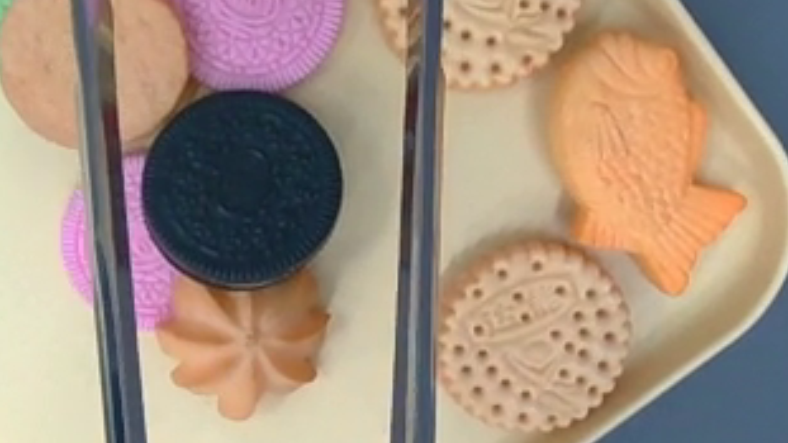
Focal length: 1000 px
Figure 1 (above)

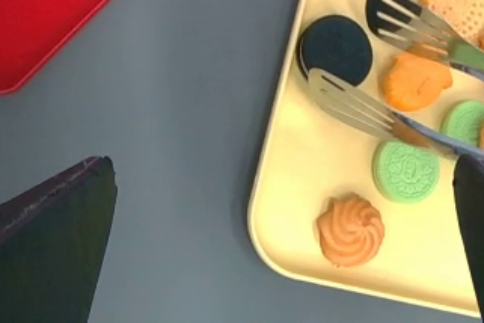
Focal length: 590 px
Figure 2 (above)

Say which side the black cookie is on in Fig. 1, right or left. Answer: left
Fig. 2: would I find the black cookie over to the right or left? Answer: right
